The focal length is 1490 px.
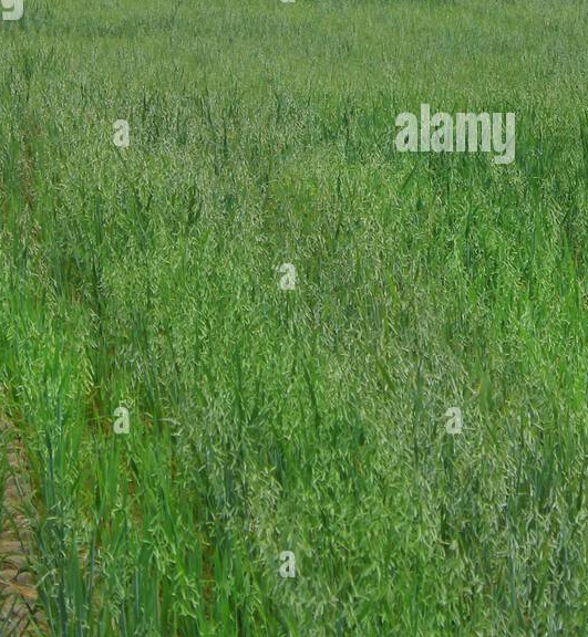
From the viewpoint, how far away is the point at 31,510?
14.2 ft

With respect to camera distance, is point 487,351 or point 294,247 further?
point 294,247

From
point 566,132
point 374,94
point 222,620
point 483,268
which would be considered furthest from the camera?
point 374,94

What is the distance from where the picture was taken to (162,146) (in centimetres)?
904

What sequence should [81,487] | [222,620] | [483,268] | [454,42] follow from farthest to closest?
1. [454,42]
2. [483,268]
3. [81,487]
4. [222,620]

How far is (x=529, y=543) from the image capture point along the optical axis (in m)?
3.47

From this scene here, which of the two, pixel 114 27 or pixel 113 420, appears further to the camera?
pixel 114 27

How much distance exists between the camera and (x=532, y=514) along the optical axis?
11.9 ft

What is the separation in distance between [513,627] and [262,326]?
2.38 meters

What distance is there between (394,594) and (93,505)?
1323 millimetres

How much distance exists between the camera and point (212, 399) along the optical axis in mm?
4553

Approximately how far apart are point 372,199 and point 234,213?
771 mm

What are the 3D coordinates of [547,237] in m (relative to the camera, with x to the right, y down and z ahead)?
(1.22, -0.39, 7.08)

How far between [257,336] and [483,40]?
10720mm

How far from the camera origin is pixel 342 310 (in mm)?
5709

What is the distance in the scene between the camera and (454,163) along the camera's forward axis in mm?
8993

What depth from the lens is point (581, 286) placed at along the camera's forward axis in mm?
6231

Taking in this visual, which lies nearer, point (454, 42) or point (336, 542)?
point (336, 542)

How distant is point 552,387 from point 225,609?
167 centimetres

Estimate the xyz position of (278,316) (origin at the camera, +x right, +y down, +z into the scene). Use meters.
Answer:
(-0.06, -0.01, 5.68)

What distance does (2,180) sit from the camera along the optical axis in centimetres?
904

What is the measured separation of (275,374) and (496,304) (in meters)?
1.47

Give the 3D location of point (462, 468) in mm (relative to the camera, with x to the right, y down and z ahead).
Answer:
(447, 397, 3971)
